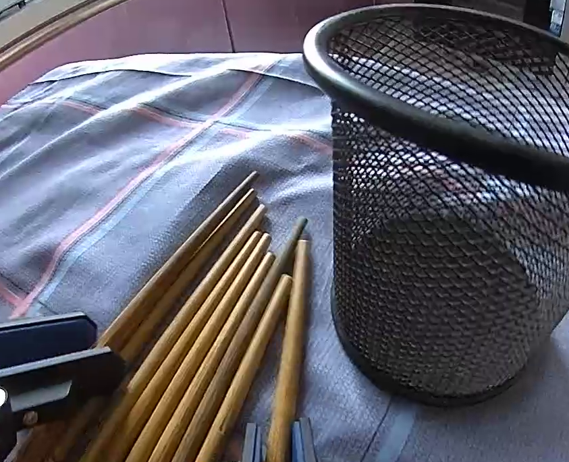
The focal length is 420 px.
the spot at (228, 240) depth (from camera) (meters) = 0.179
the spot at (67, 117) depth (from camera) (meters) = 0.294
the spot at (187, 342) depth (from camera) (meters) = 0.142
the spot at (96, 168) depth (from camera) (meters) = 0.236
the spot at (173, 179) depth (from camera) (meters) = 0.212
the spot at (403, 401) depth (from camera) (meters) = 0.122
